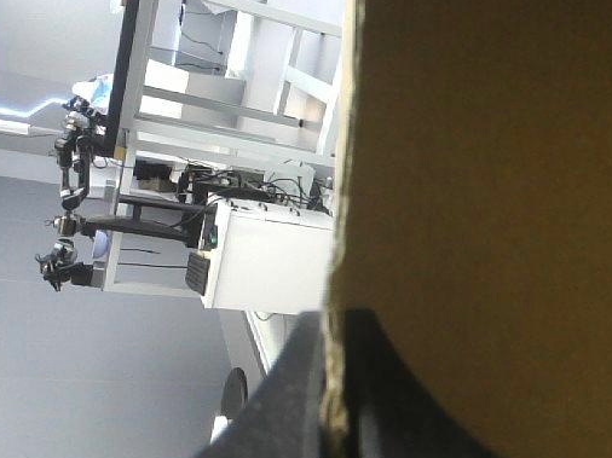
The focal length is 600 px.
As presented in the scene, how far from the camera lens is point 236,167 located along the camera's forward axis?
3.198m

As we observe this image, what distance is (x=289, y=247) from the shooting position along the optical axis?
253.5 cm

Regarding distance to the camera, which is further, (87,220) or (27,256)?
(27,256)

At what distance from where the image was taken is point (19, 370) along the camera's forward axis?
10.174 feet

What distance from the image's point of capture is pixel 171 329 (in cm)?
376.5

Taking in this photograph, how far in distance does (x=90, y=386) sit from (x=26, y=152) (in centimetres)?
214.4

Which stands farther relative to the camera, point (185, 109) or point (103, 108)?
point (185, 109)

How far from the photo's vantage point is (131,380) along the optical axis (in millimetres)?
3317

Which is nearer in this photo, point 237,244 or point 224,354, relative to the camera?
point 237,244

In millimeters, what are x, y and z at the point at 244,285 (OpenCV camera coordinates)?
(-253, 235, 2515)

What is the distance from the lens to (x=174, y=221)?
9.542ft

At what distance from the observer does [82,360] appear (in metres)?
3.296

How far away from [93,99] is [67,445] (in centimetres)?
157.5

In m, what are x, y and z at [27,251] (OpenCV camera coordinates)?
(-1.738, 0.139, 3.868)

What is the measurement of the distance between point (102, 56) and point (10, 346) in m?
2.089

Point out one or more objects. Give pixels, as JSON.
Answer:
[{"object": "wall", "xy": [530, 178]}]

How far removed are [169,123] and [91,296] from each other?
1515mm

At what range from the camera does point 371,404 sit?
0.083 meters
